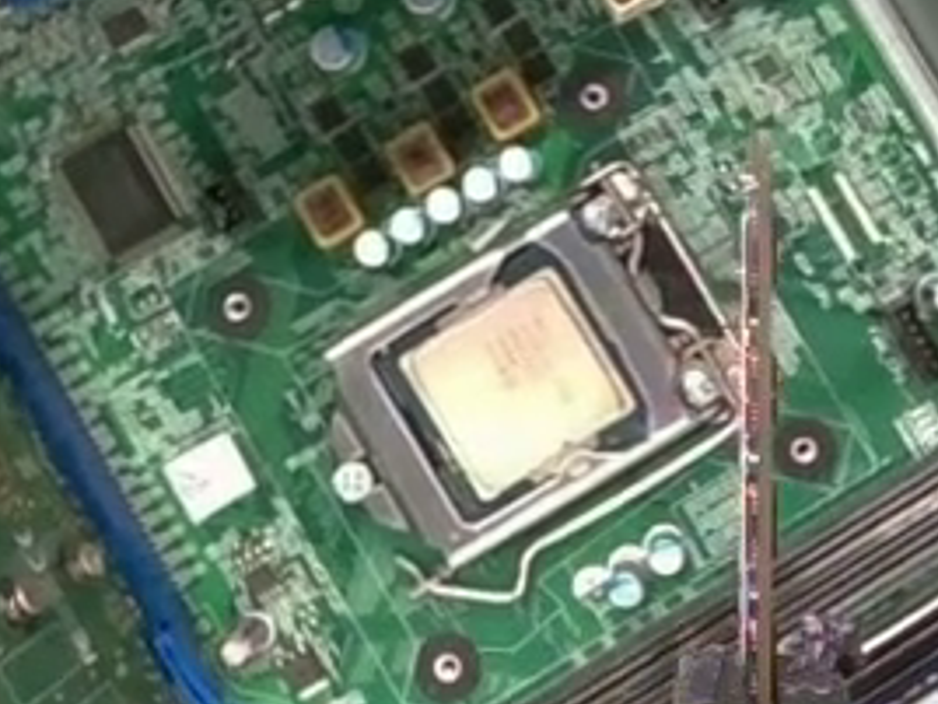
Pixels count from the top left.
**The processor socket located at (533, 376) stays where it is. Does the motherboard located at (225, 288) need to be moved left or right to reach it?**
Right.

**Is the processor socket more than 3.3 centimeters in width? (Y/N)**
Y.

